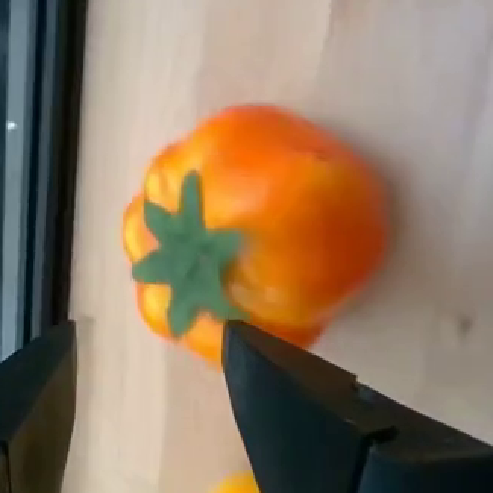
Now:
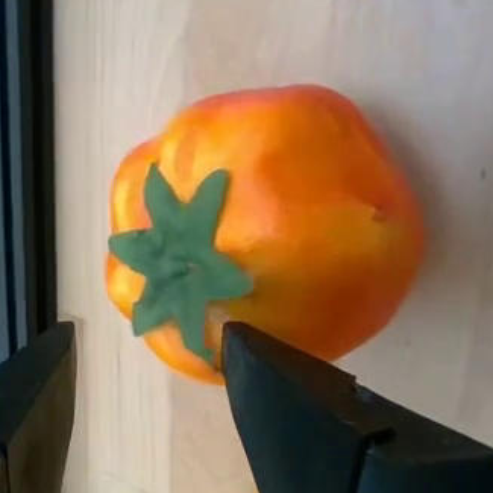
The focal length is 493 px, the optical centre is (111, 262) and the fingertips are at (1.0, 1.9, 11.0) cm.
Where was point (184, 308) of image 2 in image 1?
[190, 307]
